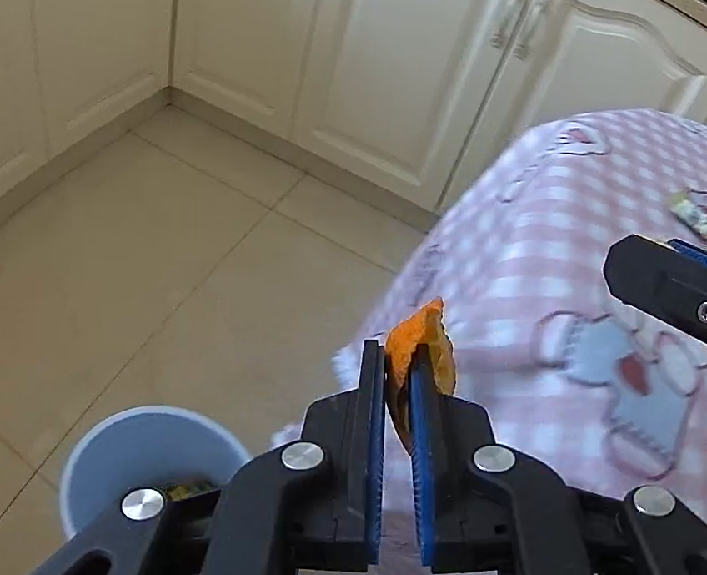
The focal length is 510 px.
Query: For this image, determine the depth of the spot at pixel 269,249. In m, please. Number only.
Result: 1.148
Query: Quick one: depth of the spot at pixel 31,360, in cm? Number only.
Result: 83.8
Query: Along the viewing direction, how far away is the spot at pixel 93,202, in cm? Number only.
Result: 110.1
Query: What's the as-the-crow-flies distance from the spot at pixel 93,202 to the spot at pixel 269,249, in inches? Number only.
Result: 17.5
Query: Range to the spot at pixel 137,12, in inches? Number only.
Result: 40.4
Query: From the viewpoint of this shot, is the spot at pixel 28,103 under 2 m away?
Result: Yes
